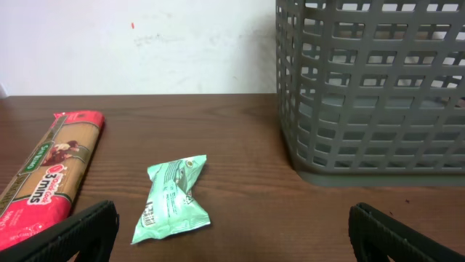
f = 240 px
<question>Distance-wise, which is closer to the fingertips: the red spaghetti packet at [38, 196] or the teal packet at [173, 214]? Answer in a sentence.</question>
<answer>Considering the red spaghetti packet at [38, 196] and the teal packet at [173, 214], the one nearest the gripper tips turns out to be the teal packet.</answer>
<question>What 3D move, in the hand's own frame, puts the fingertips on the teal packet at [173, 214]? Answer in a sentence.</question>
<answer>Measured from the fingertips in the tool frame, the teal packet at [173, 214] lies 64 mm left, 118 mm down and 116 mm forward.</answer>
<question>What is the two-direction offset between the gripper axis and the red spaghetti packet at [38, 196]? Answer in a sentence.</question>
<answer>To center the red spaghetti packet at [38, 196] on the tool axis, the gripper moves 231 mm left and 118 mm down.</answer>
